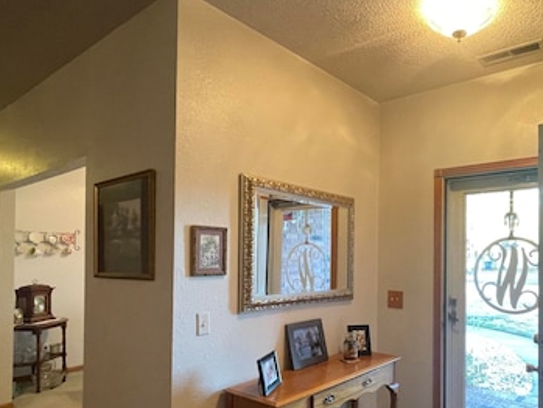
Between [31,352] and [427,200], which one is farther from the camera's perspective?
[31,352]

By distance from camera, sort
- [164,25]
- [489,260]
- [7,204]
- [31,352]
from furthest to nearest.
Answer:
[31,352]
[7,204]
[489,260]
[164,25]

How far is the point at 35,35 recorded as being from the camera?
2.79 metres

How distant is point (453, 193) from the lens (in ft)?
9.57

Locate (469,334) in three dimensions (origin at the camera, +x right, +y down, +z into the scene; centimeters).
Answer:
(144, 94, 271)

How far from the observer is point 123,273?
7.62 feet

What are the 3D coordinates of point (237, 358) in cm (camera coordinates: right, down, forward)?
(-17, 83, 219)

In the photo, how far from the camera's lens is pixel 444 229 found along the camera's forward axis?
9.34 ft

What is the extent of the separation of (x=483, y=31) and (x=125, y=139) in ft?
6.68

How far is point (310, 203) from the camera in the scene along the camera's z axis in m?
2.72

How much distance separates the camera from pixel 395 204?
316 centimetres

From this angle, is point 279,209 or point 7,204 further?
point 7,204

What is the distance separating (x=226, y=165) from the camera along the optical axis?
7.41 ft

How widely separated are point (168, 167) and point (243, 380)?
3.80 ft

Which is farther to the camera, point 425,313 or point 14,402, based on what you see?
point 14,402

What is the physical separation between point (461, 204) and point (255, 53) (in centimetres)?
173

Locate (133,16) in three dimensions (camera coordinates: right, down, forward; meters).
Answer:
(-0.69, -0.96, 2.49)

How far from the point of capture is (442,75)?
2.82 meters

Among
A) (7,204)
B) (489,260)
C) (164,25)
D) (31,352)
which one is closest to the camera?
(164,25)

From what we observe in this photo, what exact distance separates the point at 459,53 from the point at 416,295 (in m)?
1.66

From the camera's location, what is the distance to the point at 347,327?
9.14ft

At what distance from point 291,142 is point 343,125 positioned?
23.3 inches

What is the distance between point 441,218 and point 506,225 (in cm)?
45
